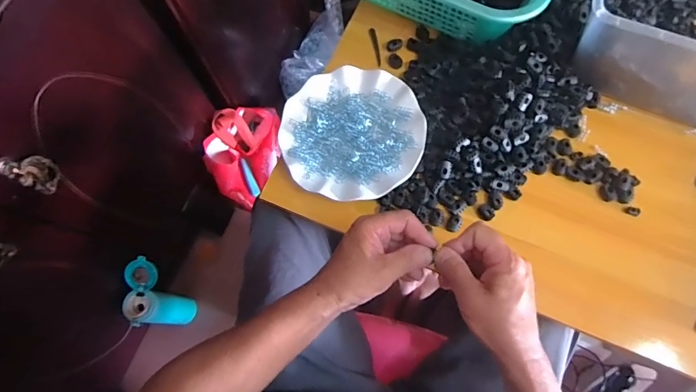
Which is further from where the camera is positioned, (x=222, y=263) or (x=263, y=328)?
(x=222, y=263)

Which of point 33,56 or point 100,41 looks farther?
point 100,41

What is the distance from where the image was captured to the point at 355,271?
40.3 cm

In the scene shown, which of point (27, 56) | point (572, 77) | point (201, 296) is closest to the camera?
point (27, 56)

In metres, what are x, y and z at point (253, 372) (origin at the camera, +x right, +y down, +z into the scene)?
(-0.092, 0.172, 0.410)

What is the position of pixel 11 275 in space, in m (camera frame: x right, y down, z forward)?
(-0.432, 0.103, 0.540)

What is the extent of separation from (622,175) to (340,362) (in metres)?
0.431

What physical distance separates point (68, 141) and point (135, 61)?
0.152m

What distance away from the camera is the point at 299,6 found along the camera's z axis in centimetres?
104.9

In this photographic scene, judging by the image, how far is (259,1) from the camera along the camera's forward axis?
0.877m

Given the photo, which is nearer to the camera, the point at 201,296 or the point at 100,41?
the point at 100,41

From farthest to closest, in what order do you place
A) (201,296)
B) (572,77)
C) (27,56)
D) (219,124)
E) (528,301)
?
(201,296) → (219,124) → (572,77) → (27,56) → (528,301)

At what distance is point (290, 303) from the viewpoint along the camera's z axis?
1.346 ft

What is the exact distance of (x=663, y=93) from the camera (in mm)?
538

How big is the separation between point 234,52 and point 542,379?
0.797m

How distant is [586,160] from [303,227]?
1.218 feet

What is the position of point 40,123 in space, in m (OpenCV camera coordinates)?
(-0.381, -0.090, 0.521)

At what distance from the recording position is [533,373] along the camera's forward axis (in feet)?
1.152

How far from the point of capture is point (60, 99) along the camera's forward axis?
53.3 centimetres

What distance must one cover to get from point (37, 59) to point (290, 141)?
0.297 meters

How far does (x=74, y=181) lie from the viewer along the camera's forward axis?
0.616 metres

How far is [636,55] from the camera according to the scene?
51.4 centimetres

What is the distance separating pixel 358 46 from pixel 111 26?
335mm
